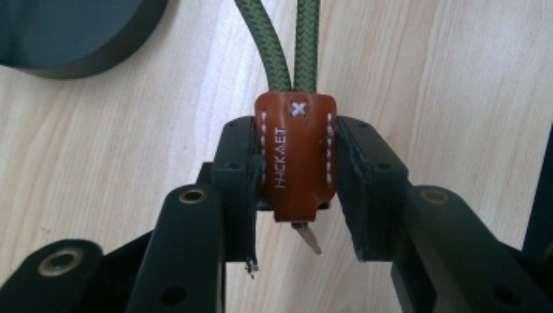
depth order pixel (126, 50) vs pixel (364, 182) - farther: pixel (126, 50)
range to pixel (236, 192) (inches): 3
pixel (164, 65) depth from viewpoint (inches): 9
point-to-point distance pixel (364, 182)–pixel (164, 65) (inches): 7
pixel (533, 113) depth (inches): 9
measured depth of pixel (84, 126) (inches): 9
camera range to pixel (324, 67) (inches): 9
